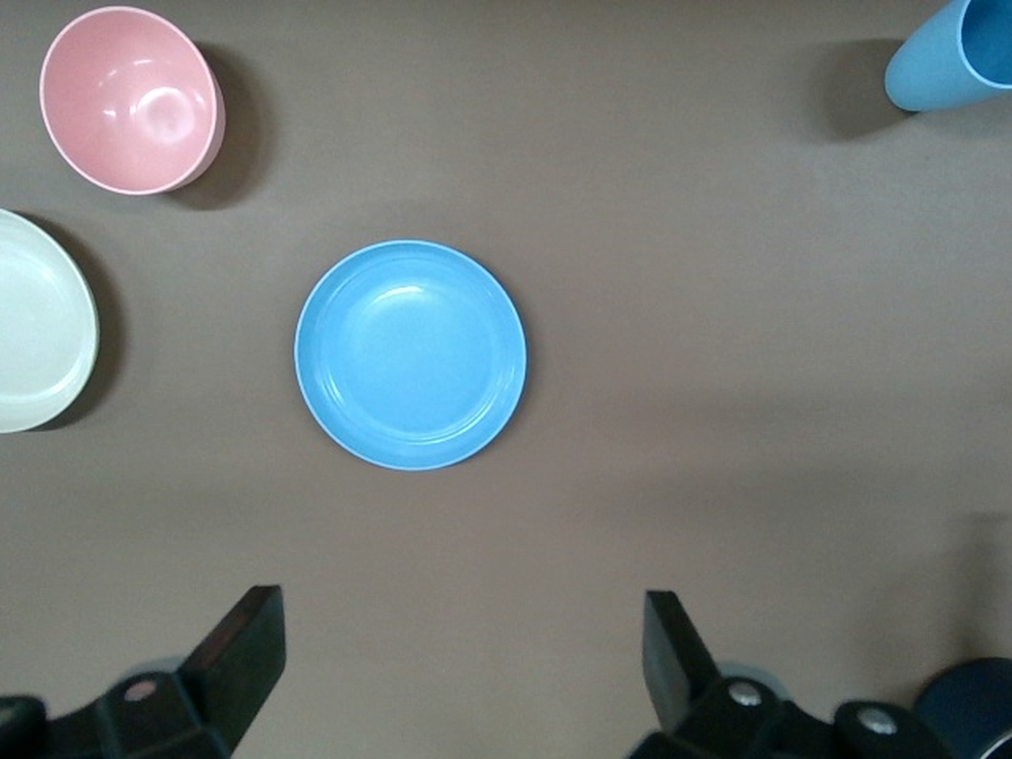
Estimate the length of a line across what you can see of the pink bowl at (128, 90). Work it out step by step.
True size: about 13.5 cm
Edges: (52, 139), (207, 62)
Size in the image = sqrt((207 - 52)^2 + (139 - 62)^2) = 173 px
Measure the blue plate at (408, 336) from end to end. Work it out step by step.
True size: about 19.9 cm
Edges: (294, 354), (525, 354)
Size in the image = 525 - 294 = 231 px
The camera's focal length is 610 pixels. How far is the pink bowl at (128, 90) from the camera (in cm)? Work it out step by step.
Distance from the camera = focal length * true size / size in the image = 610 * 13.5 / 173 = 47.6 cm
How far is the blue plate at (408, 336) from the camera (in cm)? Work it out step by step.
Distance from the camera = focal length * true size / size in the image = 610 * 19.9 / 231 = 52.5 cm
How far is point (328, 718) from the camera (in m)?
0.607
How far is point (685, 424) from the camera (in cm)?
55.0
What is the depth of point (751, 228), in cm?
52.1
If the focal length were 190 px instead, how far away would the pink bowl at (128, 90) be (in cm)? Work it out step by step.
Distance from the camera = focal length * true size / size in the image = 190 * 13.5 / 173 = 14.8 cm
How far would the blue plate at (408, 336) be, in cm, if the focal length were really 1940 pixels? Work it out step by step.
Distance from the camera = focal length * true size / size in the image = 1940 * 19.9 / 231 = 167.1 cm
